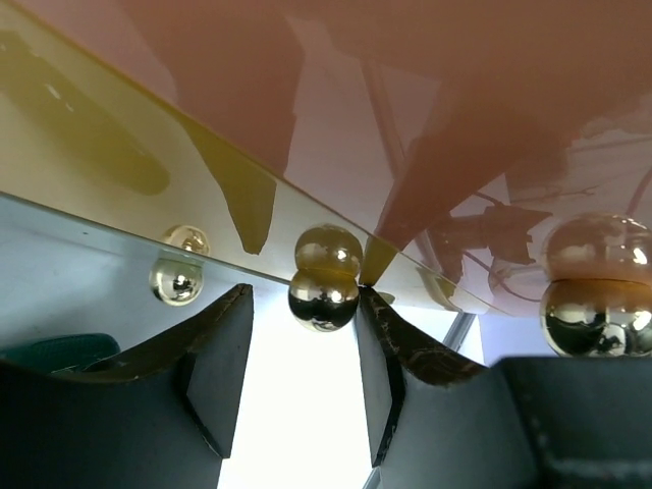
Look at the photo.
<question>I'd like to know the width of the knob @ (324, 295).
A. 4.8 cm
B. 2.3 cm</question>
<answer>B.</answer>
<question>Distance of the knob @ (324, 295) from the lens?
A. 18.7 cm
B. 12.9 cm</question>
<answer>B.</answer>
